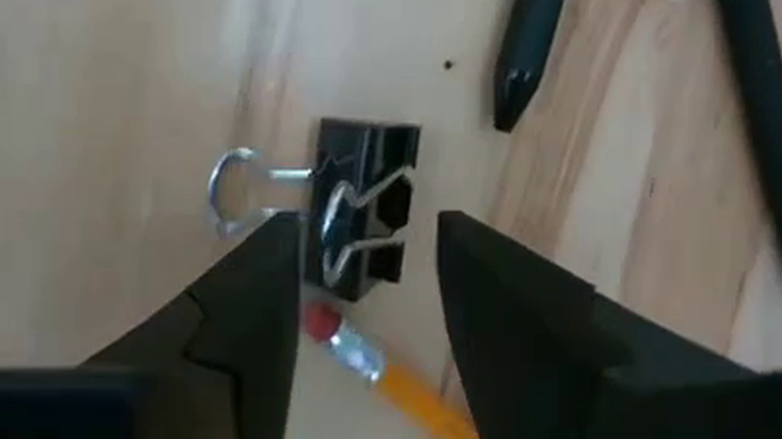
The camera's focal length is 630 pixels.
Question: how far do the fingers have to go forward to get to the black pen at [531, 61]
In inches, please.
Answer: 1.3 inches

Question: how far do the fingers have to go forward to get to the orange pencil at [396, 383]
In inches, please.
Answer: 0.5 inches

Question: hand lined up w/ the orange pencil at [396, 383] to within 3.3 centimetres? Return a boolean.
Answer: false

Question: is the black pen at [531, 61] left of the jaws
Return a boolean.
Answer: false

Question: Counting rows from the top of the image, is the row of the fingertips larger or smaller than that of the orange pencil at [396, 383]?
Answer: smaller

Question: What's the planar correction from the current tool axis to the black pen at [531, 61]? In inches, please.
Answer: right: 1.4 inches, then up: 0.9 inches

